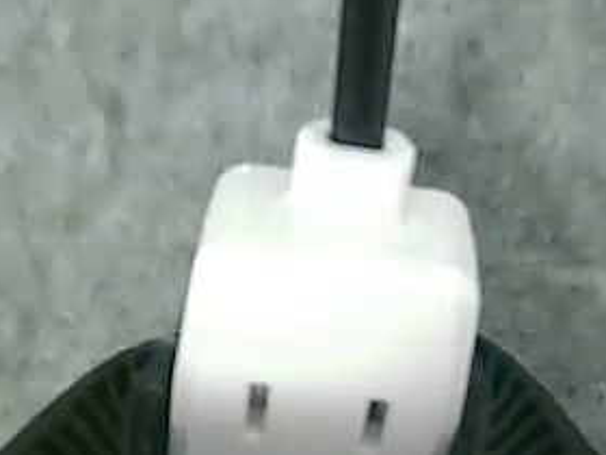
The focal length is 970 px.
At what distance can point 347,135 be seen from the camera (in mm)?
109

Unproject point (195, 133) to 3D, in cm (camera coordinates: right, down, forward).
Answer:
(-1.4, -1.2, 12.7)

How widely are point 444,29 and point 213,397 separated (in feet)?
0.188

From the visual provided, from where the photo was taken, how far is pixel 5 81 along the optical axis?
12.4cm

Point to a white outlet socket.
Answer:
[323,315]

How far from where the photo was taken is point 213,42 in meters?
0.126

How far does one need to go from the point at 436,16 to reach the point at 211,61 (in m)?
0.031

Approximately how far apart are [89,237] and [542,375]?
64 mm

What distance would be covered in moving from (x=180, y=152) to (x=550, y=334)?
0.186 feet

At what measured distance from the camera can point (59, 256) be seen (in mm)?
126

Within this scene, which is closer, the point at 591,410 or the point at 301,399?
the point at 301,399

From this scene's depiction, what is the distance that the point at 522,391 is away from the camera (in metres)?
0.115

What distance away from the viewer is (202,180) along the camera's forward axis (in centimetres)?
12.8

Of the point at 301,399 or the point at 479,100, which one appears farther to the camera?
the point at 479,100

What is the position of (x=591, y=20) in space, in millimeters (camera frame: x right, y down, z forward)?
(40, -28, 132)

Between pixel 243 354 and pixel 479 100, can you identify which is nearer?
pixel 243 354

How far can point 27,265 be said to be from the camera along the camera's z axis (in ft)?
0.414

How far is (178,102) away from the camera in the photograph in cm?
12.7
